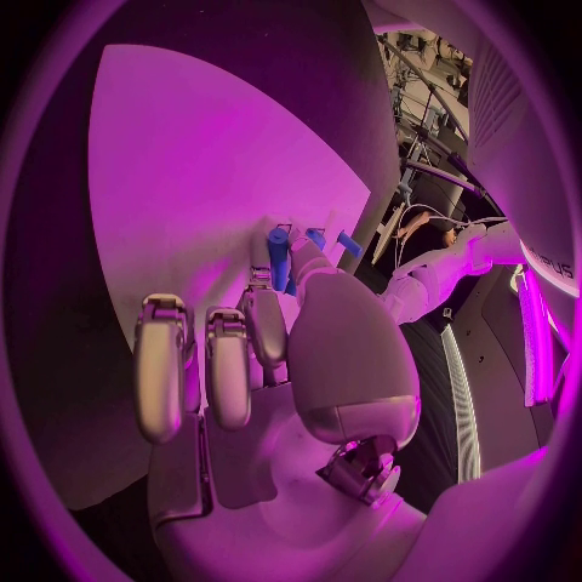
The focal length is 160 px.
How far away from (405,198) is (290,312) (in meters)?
1.391

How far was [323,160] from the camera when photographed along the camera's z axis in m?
0.140

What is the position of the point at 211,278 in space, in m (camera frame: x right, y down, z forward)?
(-0.057, -0.007, 0.115)

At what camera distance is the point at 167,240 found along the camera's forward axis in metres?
0.076

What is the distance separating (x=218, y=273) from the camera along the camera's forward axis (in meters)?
0.118

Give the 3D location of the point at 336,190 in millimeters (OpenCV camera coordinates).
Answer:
(62, -100, 187)

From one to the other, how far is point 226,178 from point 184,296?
69 millimetres

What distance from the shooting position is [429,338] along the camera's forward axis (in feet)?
6.014

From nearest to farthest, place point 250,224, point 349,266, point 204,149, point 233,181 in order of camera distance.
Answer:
point 204,149 < point 233,181 < point 250,224 < point 349,266

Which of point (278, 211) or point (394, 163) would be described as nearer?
point (278, 211)

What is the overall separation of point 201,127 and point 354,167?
0.208m

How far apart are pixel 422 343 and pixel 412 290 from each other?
203.6 cm

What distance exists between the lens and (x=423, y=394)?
1.108 m

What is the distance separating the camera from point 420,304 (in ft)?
1.007

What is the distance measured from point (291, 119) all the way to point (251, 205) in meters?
0.059

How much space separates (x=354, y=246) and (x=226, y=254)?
201 mm

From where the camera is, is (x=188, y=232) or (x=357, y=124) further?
(x=357, y=124)

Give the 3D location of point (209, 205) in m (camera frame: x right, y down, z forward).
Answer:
(-0.046, -0.040, 0.086)

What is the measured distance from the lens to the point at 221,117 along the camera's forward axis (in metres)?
0.063

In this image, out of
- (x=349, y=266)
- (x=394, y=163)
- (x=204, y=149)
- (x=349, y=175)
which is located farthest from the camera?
(x=349, y=266)

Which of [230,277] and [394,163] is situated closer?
[230,277]

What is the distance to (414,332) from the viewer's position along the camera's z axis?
169.5 cm

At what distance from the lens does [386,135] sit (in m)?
0.221
